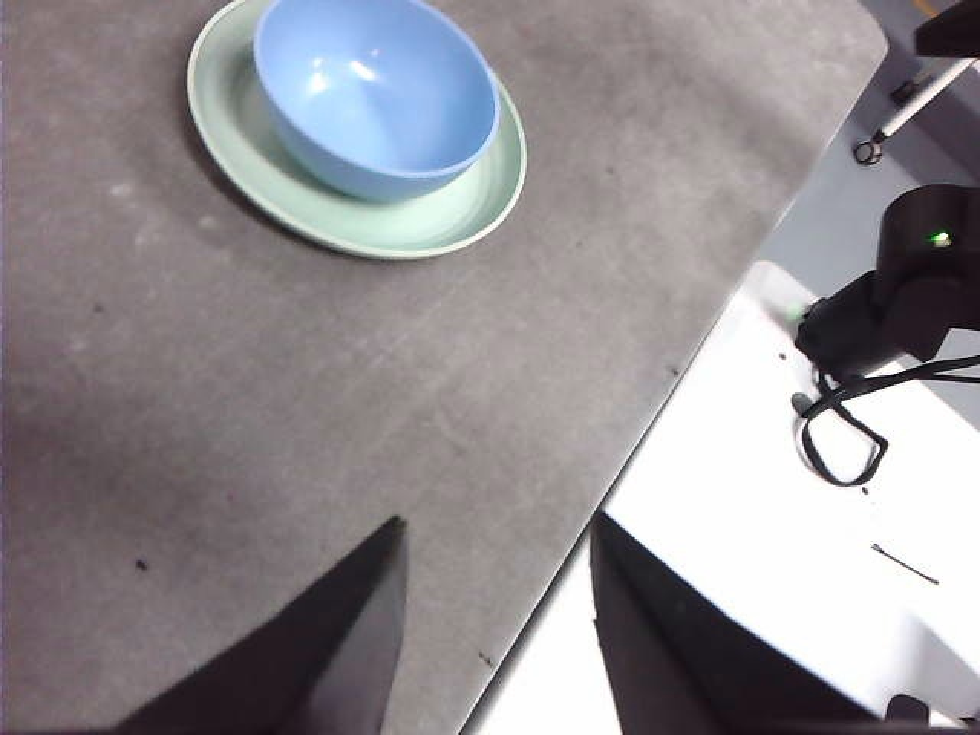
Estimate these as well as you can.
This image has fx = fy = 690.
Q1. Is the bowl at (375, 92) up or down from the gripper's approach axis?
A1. up

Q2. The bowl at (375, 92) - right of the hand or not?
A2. No.

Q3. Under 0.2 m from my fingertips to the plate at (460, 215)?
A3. No.

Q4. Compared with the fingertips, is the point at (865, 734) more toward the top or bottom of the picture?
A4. Bottom.

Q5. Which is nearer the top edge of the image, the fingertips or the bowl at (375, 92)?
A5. The bowl at (375, 92).

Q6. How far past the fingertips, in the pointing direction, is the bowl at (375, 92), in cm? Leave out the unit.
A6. 37.1

